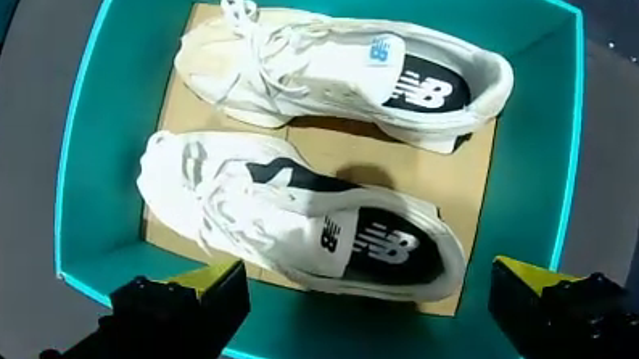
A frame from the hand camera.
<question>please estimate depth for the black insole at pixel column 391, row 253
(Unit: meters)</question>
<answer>0.280 meters</answer>
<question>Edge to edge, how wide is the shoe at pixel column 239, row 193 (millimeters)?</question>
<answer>78 millimeters</answer>
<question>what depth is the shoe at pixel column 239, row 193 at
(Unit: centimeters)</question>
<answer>23.2 centimeters</answer>
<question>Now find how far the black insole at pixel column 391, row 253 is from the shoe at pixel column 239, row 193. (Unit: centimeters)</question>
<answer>13.5 centimeters</answer>
